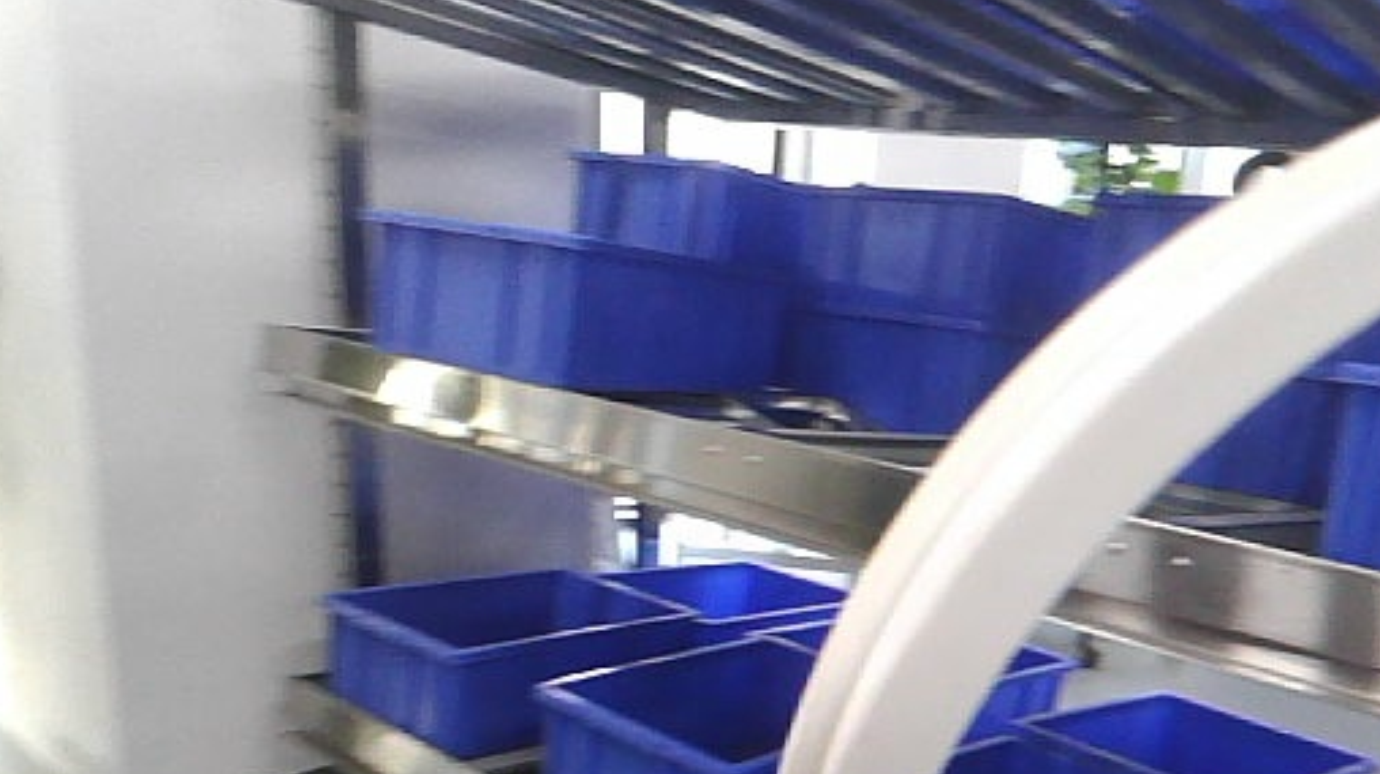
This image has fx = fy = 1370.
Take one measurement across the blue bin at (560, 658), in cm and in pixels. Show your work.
True size ≈ 54.3 cm
Edges: (332, 680), (689, 646)
Size in pixels = sqrt((689 - 332)^2 + (680 - 646)^2) = 359 px
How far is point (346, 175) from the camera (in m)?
2.04
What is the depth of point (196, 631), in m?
2.17
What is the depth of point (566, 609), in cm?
239.2
